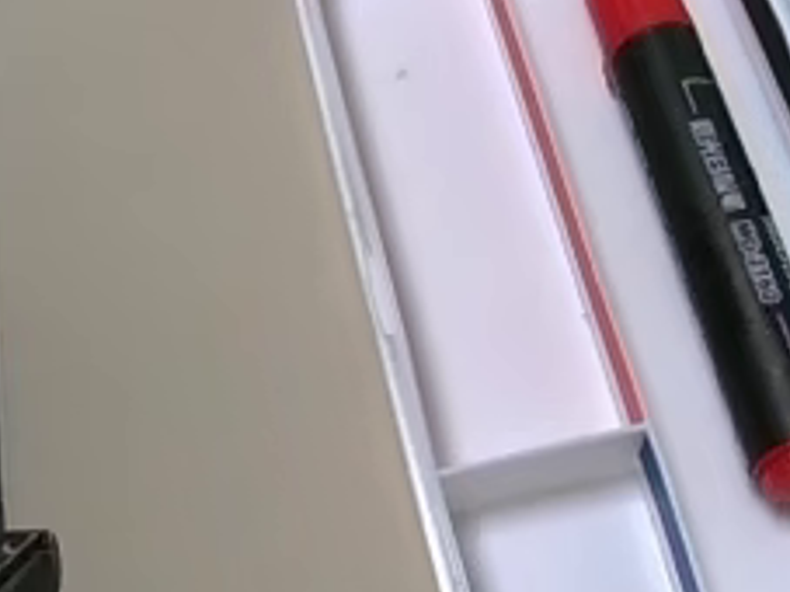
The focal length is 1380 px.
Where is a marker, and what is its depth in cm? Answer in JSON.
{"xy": [718, 210], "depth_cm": 24.1}
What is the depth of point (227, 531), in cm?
24.1
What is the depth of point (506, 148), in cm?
26.5
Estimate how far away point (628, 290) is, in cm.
25.0
